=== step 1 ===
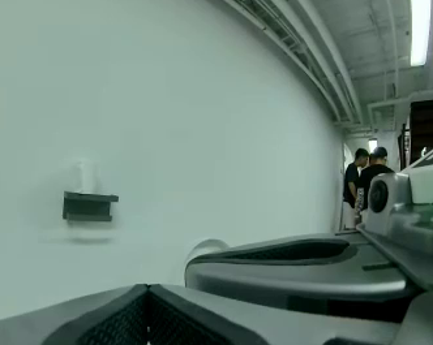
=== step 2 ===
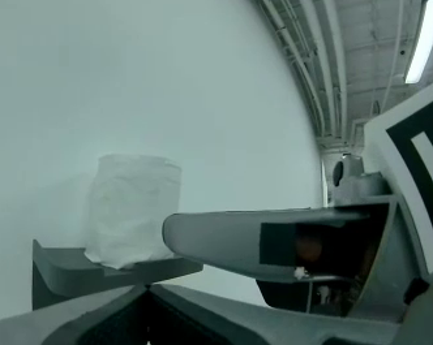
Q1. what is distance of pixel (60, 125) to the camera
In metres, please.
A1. Roughly 0.168 metres from the viewpoint.

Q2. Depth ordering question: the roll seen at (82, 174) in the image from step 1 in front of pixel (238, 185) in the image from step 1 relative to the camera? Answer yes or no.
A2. yes

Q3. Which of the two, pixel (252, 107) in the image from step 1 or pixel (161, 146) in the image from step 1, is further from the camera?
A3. Pixel (252, 107) in the image from step 1 is the farther one.

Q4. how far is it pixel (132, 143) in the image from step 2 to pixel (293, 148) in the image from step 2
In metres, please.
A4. Roughly 1.168 metres.

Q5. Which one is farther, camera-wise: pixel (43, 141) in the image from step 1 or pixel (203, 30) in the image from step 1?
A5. That would be pixel (203, 30) in the image from step 1.

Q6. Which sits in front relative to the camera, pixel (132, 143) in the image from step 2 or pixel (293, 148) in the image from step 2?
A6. Pretty sure it's pixel (132, 143) in the image from step 2.

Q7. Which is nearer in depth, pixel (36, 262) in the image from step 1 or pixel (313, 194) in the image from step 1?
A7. That would be pixel (36, 262) in the image from step 1.

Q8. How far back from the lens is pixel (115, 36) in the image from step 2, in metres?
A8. Depth: 0.244 metres.

